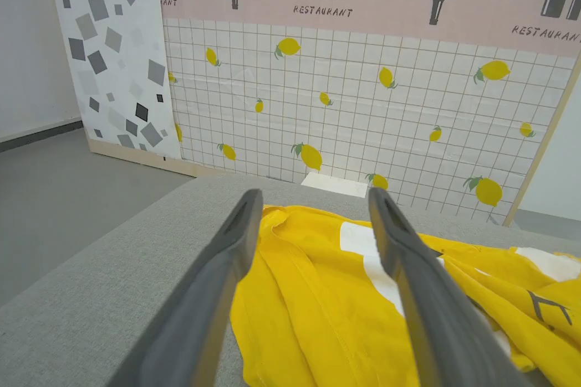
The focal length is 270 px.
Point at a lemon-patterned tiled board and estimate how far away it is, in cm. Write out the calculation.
Pixel: (412, 116)
Endpoints: (170, 86), (540, 141)
Apparent size = √((540 − 170)² + (141 − 86)²) = 374 px
True size ≈ 121.2 cm
Distance from the camera = focal length × true size / apparent size = 270 × 121.2 / 374 = 87.5 cm
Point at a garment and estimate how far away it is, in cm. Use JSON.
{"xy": [319, 325], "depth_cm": 22.6}
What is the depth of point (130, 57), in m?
0.995
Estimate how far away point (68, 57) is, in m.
1.066
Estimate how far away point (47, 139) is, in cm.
141.8
